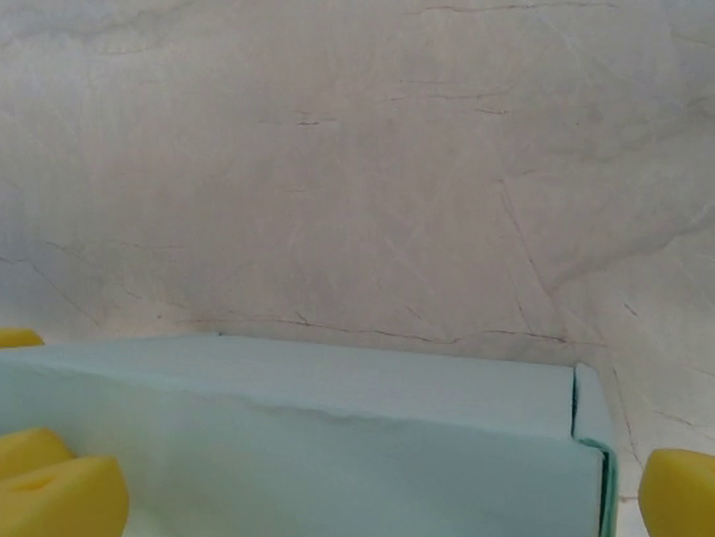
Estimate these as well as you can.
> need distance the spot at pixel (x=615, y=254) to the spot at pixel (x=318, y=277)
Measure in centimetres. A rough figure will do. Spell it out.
eleven centimetres
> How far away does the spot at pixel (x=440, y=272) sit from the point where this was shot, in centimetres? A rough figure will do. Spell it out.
nineteen centimetres
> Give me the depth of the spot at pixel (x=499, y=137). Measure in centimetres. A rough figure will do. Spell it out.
eighteen centimetres
